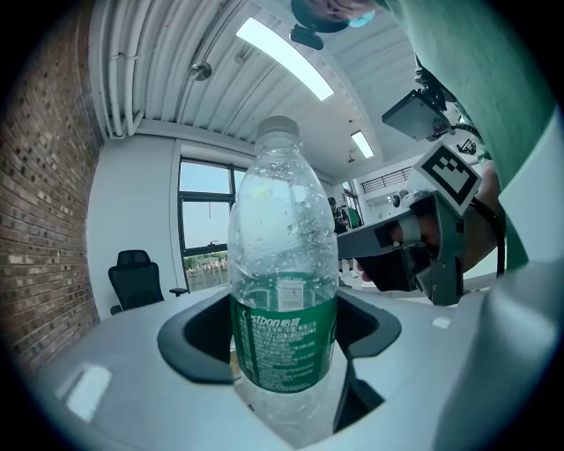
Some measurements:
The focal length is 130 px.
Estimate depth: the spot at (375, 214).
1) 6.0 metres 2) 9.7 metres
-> 1)
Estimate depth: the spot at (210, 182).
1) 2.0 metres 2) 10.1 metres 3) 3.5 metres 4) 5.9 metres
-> 1)
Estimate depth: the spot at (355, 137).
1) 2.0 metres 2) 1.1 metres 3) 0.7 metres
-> 1)
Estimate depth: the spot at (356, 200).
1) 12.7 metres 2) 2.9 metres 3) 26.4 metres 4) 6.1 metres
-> 4)
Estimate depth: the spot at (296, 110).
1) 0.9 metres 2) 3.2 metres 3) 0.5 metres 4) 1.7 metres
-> 4)
